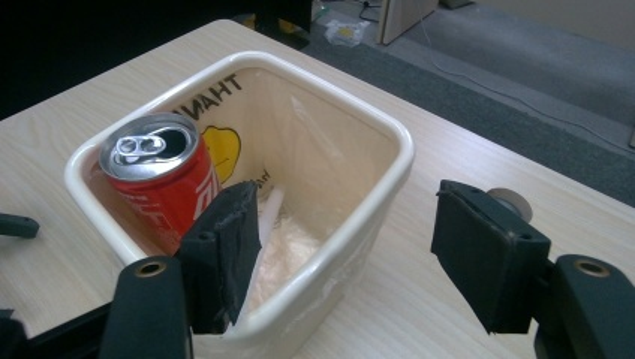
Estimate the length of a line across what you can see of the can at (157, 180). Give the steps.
Actual span ≈ 5.2 cm
Opposite edges: (129, 203), (204, 144)
Span in pixels = √((204 - 129)² + (203 - 144)²) = 95 px
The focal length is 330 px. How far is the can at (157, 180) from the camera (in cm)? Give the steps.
Distance = focal length · actual span / span in pixels = 330 · 5.2 / 95 = 18.1 cm
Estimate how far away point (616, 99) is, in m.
1.460
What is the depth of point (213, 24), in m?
0.564
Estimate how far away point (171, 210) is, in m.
0.187
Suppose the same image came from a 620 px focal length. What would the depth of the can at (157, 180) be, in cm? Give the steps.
Distance = focal length · actual span / span in pixels = 620 · 5.2 / 95 = 33.9 cm
